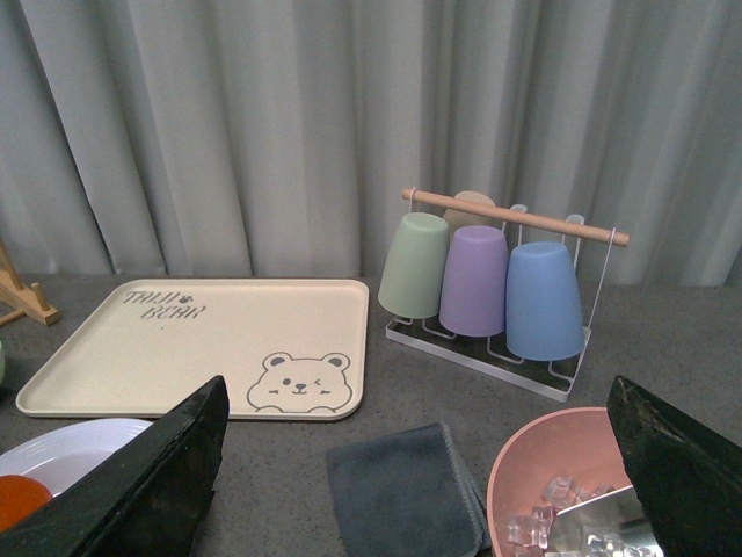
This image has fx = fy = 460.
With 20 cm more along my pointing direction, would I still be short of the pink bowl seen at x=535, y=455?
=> Nope.
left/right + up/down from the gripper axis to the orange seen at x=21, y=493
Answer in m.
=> 0.275 m to the left and 0.243 m down.
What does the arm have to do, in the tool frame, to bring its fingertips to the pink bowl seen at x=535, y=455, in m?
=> 0.116 m to the right, 0.218 m down and 0.162 m forward.
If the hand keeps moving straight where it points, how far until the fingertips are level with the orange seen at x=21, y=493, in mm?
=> 145 mm.
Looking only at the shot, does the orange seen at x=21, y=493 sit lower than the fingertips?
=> Yep.
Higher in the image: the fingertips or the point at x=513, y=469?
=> The fingertips.
